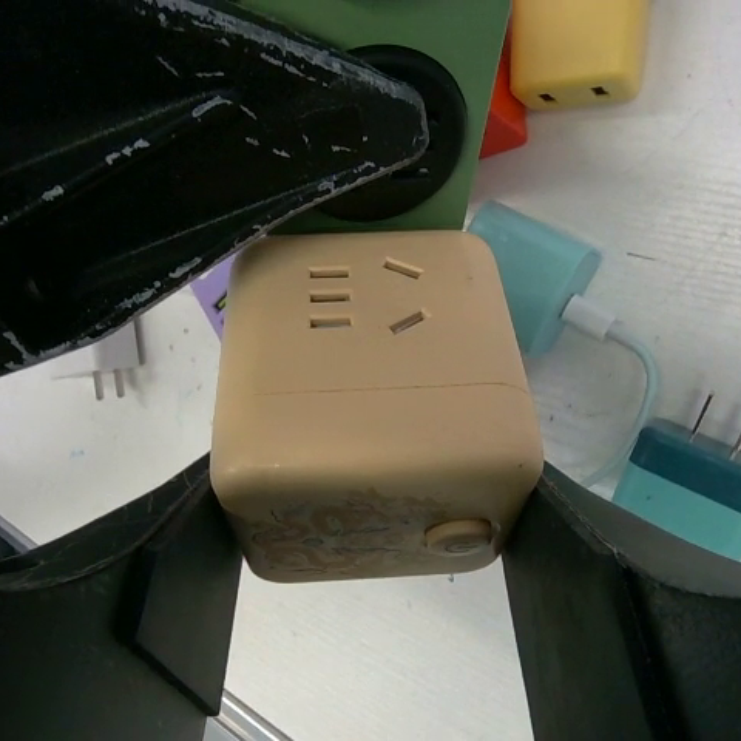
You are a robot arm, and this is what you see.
1. If sunlight bounced off a mirror at the beige cube plug at (378, 443) and landed on the teal charger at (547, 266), which way in the frame would the reflected light travel, right or left? Return JSON.
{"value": "right"}
2. If this photo were flipped upside down, would the beige cube plug at (378, 443) appear above the yellow plug at (578, 50)? Return JSON.
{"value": "yes"}
3. In a per-half count of items, which half's total, right or left, does the teal charger add to? Return JSON.
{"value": "right"}
4. Were both items moved onto the same ray from the camera without changing their distances, which would be the occluder, the yellow plug at (578, 50) or the beige cube plug at (378, 443)? Return JSON.
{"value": "the beige cube plug"}
5. First claim: the teal charger is closer to the camera than the beige cube plug at (378, 443). Second claim: the beige cube plug at (378, 443) is closer to the camera than the teal charger. Which should be accepted, the second claim or the first claim? Return JSON.
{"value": "the second claim"}
6. A person stands across from the camera looking straight at it. To that person, is the beige cube plug at (378, 443) on the right or left side of the yellow plug at (578, 50)? Return JSON.
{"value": "right"}
